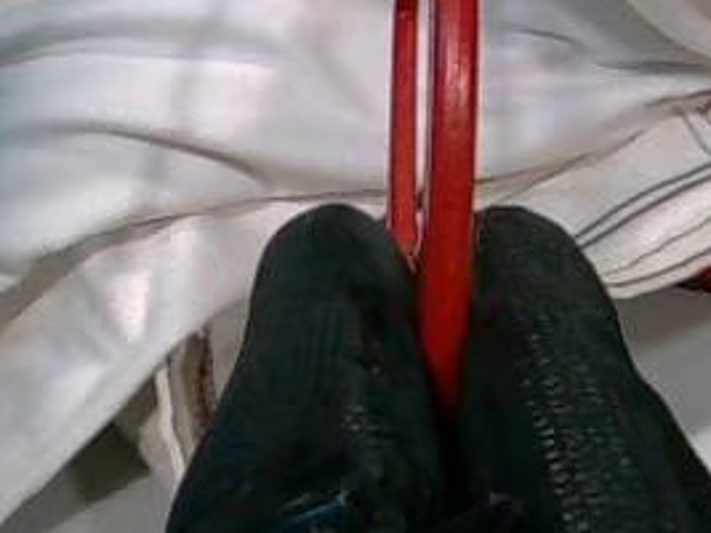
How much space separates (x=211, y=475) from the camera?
0.214 ft

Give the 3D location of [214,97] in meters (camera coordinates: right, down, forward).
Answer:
(-0.041, -0.049, 0.310)

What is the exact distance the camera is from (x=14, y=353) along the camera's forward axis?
0.303 meters

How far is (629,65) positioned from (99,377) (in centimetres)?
18.5

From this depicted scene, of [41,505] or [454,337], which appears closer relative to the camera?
[454,337]

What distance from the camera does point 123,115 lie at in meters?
0.303

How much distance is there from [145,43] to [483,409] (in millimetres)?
268

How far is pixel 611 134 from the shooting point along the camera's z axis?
1.103 feet

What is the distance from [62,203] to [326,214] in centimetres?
22.8

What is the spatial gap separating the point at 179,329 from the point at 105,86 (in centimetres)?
7.3

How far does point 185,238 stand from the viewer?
303 millimetres

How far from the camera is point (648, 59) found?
0.339m

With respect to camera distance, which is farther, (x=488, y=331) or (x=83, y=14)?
(x=83, y=14)

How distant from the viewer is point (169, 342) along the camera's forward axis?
295 mm

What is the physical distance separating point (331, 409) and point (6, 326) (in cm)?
26.0

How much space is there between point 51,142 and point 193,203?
0.143ft

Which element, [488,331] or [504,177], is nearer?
[488,331]

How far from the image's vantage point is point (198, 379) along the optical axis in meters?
0.300

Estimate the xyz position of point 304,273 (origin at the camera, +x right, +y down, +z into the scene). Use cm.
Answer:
(-0.4, 0.0, 7.6)

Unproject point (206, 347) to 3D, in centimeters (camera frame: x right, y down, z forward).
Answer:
(-4.1, 2.2, 30.1)

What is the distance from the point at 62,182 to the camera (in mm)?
299
